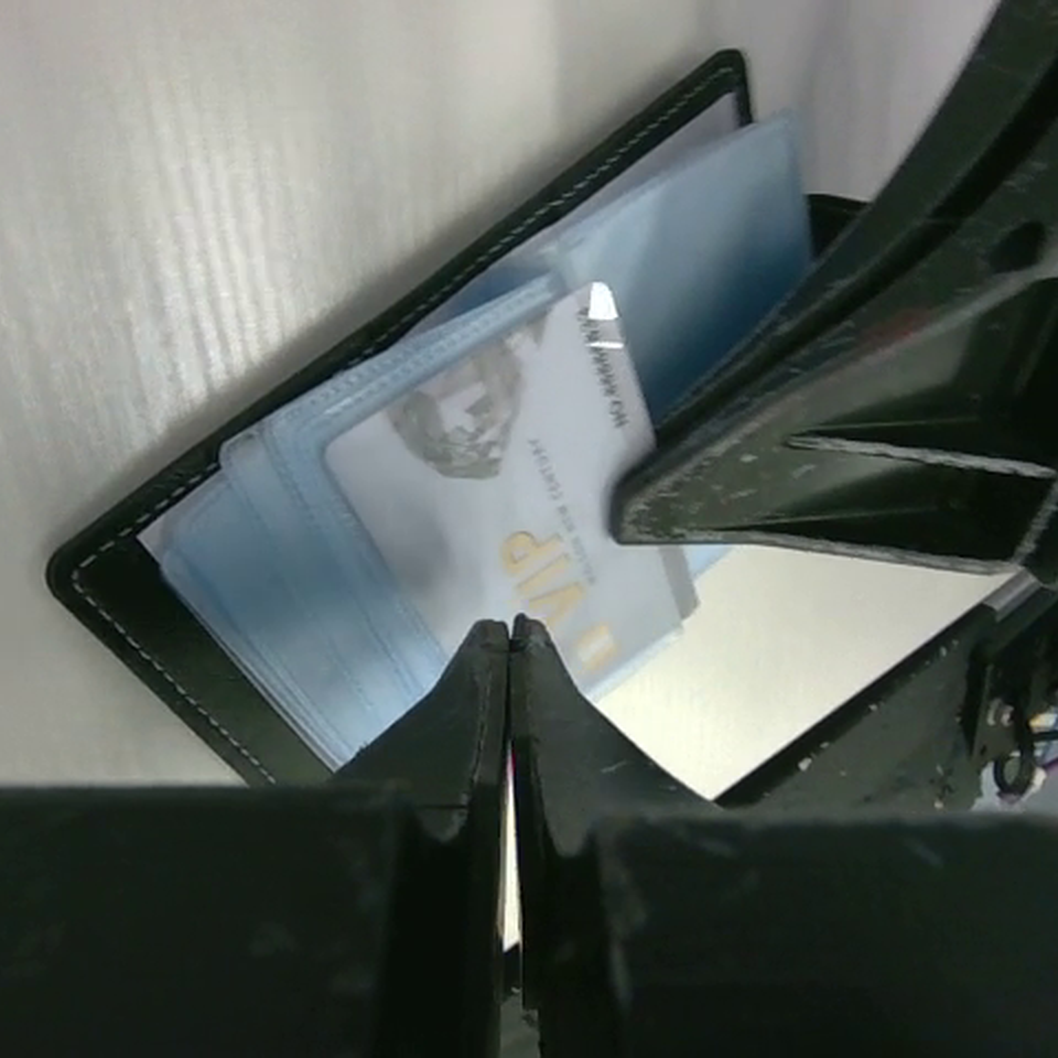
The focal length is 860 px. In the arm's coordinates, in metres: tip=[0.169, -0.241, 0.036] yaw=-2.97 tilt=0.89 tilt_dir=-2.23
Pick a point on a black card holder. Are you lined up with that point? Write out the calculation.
Black card holder: pixel (104, 574)
Where the gripper would land if lowered straight down: (427, 600)
Offset right in the picture ≈ -0.057 m
Offset up in the picture ≈ 0.021 m
Picture right, in the arm's axes = (cos(yaw), sin(yaw)) = (cos(-2.97), sin(-2.97)) = (-0.985, -0.171)
Picture up, in the arm's axes = (-sin(yaw), cos(yaw)) = (0.171, -0.985)
Move = offset right × picture right + offset up × picture up = -0.057 × (-0.985, -0.171) + 0.021 × (0.171, -0.985) = (0.060, -0.011) m
New position = tip + move = (0.169, -0.241) + (0.060, -0.011) = (0.229, -0.252) m
Length of the move = √(0.060² + (-0.011)²) = 0.061 m
Lined up (within 0.02 m)? 0.061 ≥ 0.02, so no
